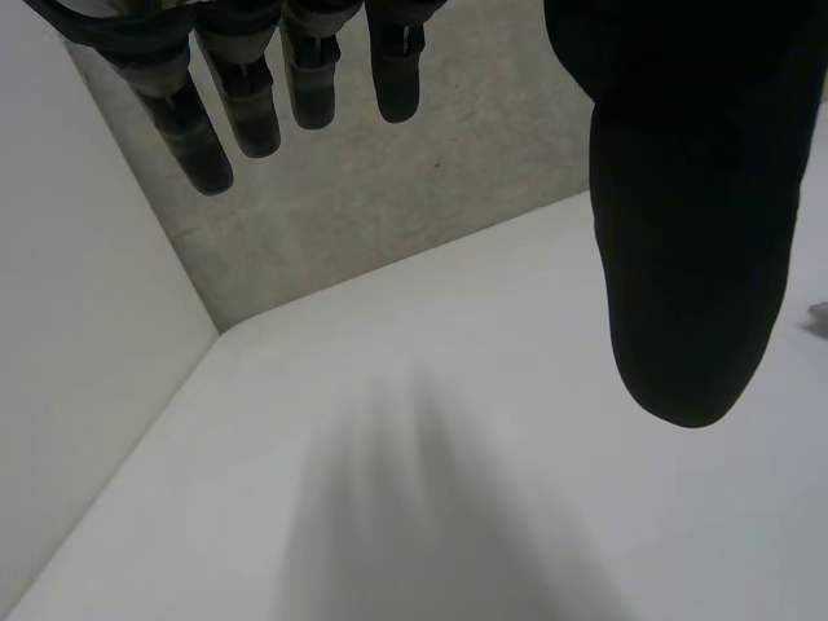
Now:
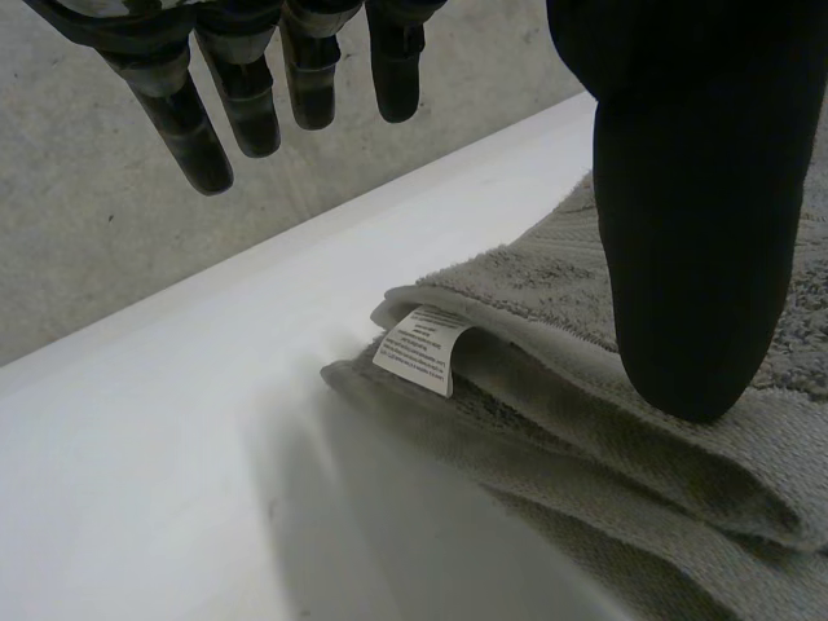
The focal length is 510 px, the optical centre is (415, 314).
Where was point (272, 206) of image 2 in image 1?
[577, 165]
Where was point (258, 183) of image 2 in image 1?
[569, 141]
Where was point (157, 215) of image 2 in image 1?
[475, 166]
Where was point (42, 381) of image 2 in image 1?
[391, 298]
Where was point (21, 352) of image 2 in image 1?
[349, 275]
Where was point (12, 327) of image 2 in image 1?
[347, 253]
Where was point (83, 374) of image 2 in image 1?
[435, 297]
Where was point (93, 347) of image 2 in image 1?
[424, 277]
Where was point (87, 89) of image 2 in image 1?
[441, 47]
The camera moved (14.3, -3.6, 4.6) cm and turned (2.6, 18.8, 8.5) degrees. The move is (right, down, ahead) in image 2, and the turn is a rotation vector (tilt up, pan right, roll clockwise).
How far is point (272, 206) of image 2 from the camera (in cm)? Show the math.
Match in image 1: (577, 165)
Lens distortion: small
Corrected for the turn = (577, 165) rotated by (-2.6, -18.8, -8.5) degrees = (384, 186)
Disparity in x = 384 - 272 = 112 px
Pixels from centre = 384 - 415 = -31 px
Depth = (focal length * move right - pixels from centre * move ahead) / disparity = (510 * 14.3 - (-31) * 4.6) / 112 = (7293 - (-142.6)) / 112 = 7435.6 / 112 = 66.4 cm
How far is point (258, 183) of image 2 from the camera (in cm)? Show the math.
Match in image 1: (569, 141)
Lens distortion: small
Corrected for the turn = (569, 141) rotated by (-2.6, -18.8, -8.5) degrees = (373, 164)
Disparity in x = 373 - 258 = 115 px
Pixels from centre = 373 - 415 = -42 px
Depth = (focal length * move right - pixels from centre * move ahead) / disparity = (510 * 14.3 - (-42) * 4.6) / 115 = (7293 - (-193.2)) / 115 = 7486.2 / 115 = 65.1 cm
